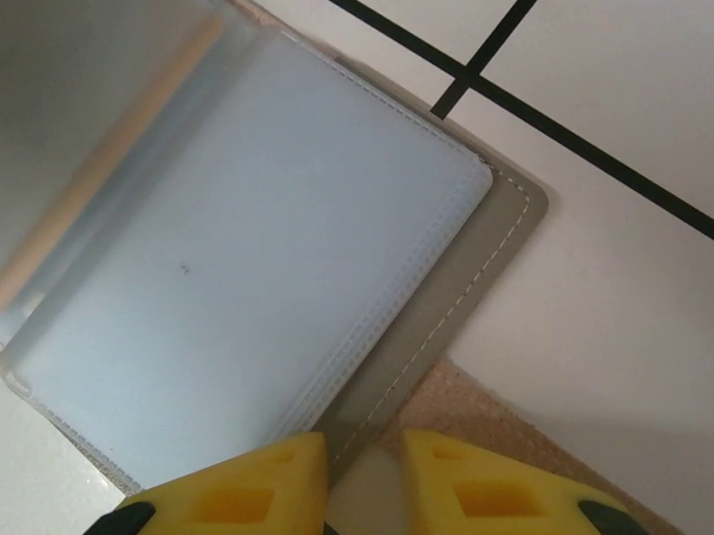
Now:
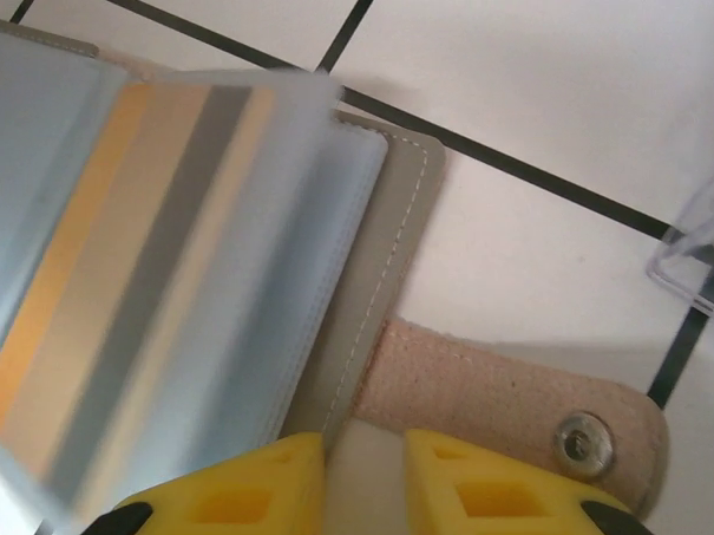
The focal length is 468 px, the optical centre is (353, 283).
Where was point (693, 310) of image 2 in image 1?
out of view
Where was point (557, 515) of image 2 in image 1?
on the gripper
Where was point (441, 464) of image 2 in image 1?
on the gripper
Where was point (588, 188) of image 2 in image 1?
out of view
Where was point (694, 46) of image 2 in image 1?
out of view
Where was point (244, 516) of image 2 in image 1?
on the gripper
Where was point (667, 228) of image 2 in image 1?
out of view
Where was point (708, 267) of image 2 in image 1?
out of view
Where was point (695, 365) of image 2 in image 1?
out of view
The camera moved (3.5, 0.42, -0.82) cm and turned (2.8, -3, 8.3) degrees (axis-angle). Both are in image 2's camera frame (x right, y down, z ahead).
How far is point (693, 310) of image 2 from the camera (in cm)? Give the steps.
In image 1: out of view, so can't triangulate
Depth ≈ 9.2 cm
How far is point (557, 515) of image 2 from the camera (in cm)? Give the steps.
In image 1: it moves with the camera, so can't triangulate
Depth ≈ 6.0 cm
